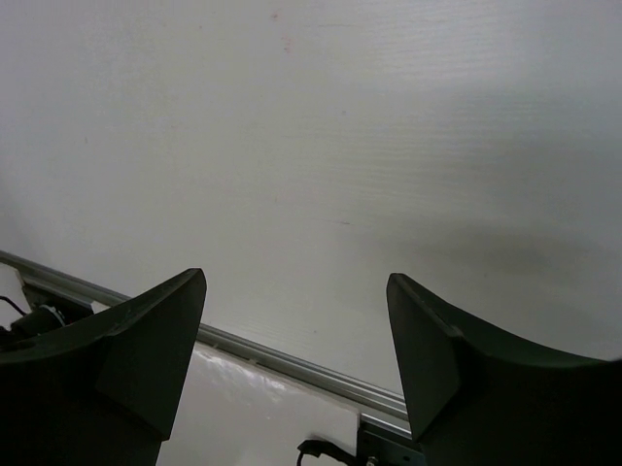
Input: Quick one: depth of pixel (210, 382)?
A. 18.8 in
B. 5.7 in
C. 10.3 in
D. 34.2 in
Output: A. 18.8 in
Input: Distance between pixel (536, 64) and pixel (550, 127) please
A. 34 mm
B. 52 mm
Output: A. 34 mm
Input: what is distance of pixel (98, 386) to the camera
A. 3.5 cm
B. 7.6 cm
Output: B. 7.6 cm
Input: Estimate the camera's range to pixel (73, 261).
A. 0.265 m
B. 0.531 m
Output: B. 0.531 m
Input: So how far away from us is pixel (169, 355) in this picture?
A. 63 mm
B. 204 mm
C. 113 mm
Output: C. 113 mm
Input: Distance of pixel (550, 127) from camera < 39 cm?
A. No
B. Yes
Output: B. Yes
